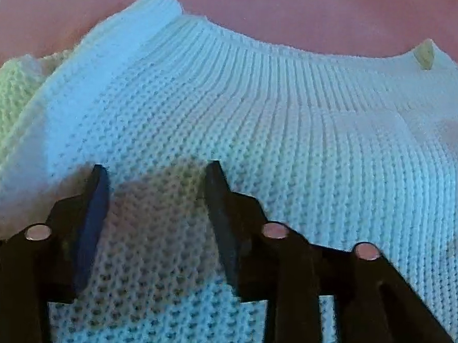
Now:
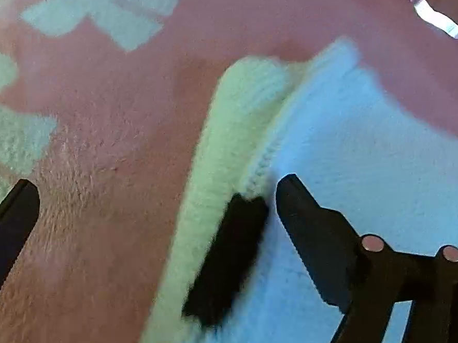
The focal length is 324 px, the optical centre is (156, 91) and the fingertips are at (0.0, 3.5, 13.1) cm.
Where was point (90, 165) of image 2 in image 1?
out of view
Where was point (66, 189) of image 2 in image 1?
out of view
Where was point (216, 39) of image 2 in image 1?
[29, 36]
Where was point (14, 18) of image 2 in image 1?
out of view
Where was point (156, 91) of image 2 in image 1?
out of view
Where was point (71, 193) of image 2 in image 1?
out of view
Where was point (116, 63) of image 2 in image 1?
out of view
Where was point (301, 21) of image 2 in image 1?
out of view
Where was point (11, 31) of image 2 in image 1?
out of view
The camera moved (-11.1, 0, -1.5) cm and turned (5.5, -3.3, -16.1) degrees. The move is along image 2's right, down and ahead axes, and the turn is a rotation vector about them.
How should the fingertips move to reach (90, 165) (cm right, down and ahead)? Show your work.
In image 1: out of view, so can't triangulate
Depth ≈ 16.6 cm
Right of the camera ≈ -3.5 cm
Down from the camera ≈ 3.9 cm
From the fingertips = (right, down, depth) - fingertips = (-3.5, 3.9, 16.6) - (0.0, 3.5, 13.1) = (-3.5, 0.4, 3.5) cm
Between the fingers? no
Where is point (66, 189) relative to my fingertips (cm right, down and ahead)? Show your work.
In image 1: out of view, so can't triangulate
Depth ≈ 15.6 cm
Right of the camera ≈ -4.6 cm
Down from the camera ≈ 5.0 cm
From the fingertips = (right, down, depth) - fingertips = (-4.6, 5.0, 15.6) - (0.0, 3.5, 13.1) = (-4.6, 1.5, 2.5) cm
Between the fingers? no
